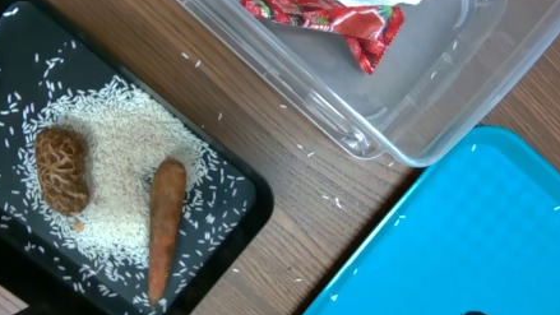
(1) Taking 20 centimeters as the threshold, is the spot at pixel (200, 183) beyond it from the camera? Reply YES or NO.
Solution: YES
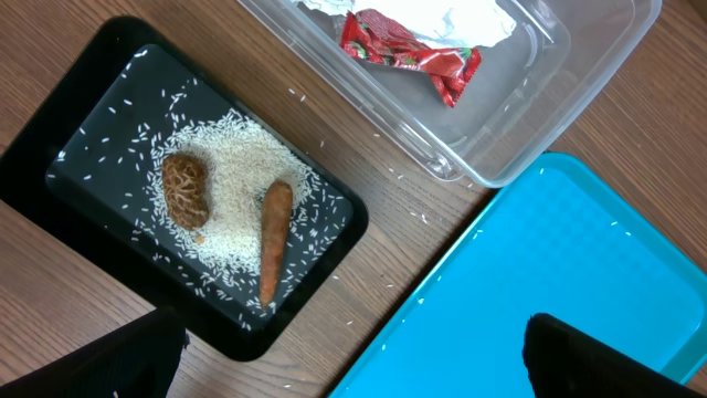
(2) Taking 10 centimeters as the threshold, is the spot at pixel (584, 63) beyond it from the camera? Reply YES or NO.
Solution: YES
